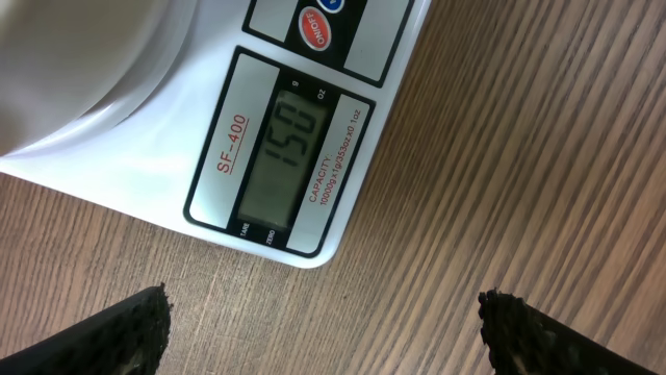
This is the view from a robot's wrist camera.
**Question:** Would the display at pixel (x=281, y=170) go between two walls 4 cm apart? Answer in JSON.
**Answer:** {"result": true}

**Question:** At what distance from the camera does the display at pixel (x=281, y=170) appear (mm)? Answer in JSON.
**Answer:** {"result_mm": 131}

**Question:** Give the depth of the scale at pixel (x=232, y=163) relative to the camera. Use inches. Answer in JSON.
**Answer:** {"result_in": 5}

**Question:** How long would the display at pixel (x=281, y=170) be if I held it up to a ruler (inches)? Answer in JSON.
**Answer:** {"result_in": 2}

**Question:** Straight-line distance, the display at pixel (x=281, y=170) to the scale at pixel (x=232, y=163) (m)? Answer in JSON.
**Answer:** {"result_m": 0.02}

